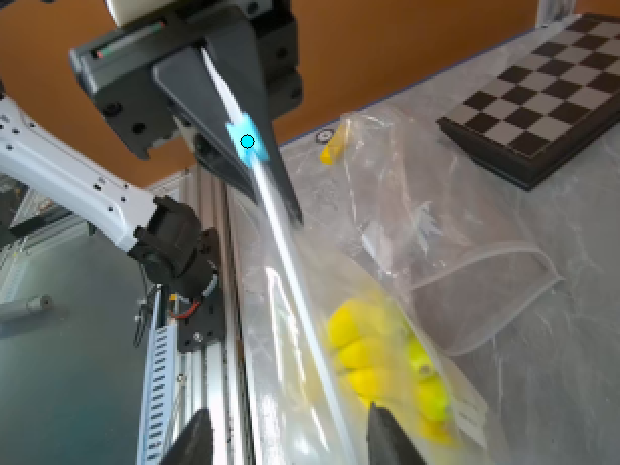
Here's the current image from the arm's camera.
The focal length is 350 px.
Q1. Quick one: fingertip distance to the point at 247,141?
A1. approx 9.3 cm

